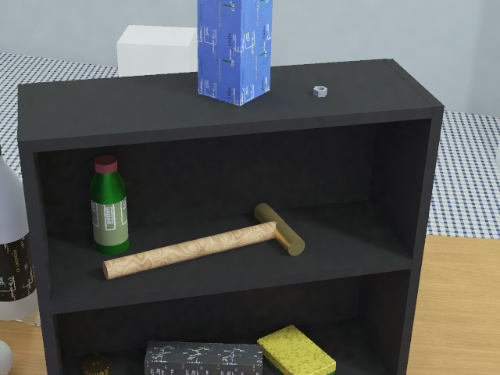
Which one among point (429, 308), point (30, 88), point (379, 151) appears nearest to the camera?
point (30, 88)

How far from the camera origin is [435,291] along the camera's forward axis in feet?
5.02

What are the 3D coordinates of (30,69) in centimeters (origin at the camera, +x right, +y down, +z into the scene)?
(-119.5, -64.3, 454.2)

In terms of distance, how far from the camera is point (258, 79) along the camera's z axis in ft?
3.50

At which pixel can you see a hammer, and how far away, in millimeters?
(210, 245), 1159 millimeters

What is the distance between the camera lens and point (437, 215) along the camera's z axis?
3262mm

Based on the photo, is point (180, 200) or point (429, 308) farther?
point (429, 308)

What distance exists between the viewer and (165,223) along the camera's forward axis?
124.5 cm

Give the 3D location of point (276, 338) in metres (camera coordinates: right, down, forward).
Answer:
(0.043, 0.243, 1.342)

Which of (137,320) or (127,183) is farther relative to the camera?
(137,320)

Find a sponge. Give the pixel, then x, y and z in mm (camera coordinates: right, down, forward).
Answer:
[295, 354], at (72, 261, 1310)

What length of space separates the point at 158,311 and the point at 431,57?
3029mm

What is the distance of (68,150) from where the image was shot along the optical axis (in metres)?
1.16

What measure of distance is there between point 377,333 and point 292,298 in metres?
0.15

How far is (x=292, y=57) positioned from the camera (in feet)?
13.98

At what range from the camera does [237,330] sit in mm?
1385

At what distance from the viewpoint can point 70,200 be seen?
1.20m

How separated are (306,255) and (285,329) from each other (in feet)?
0.76

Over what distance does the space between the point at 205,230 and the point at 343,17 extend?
304.1 cm
